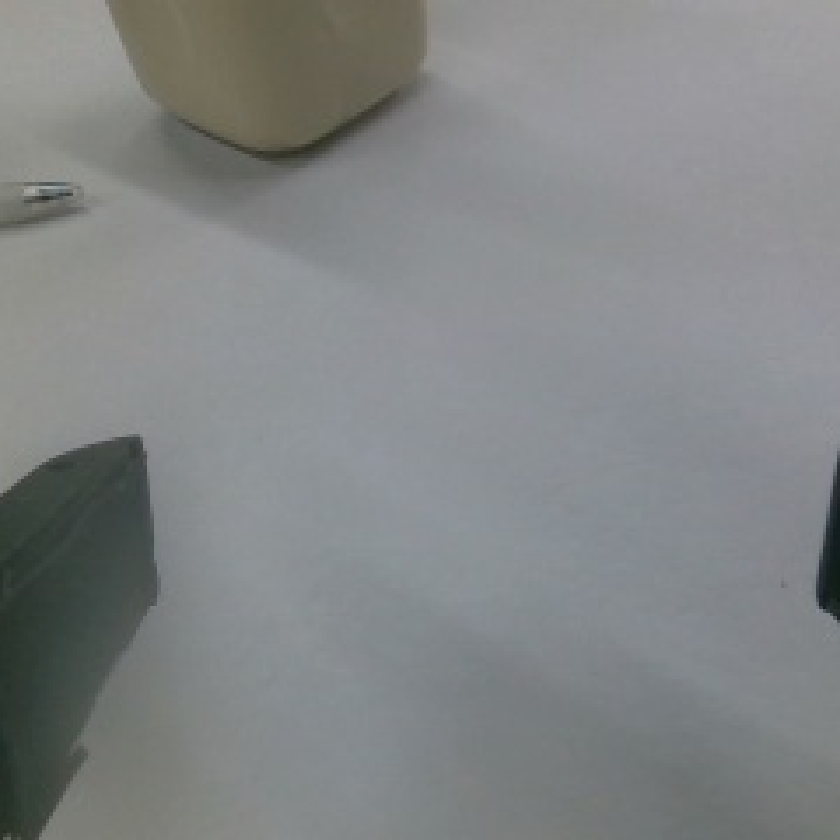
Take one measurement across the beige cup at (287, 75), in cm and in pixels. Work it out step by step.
True size ≈ 9.0 cm
Opposite edges: (138, 75), (414, 75)
Size in the image = 414 − 138 = 276 px
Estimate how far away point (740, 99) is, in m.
0.239
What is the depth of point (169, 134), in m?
0.258
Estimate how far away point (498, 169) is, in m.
0.226
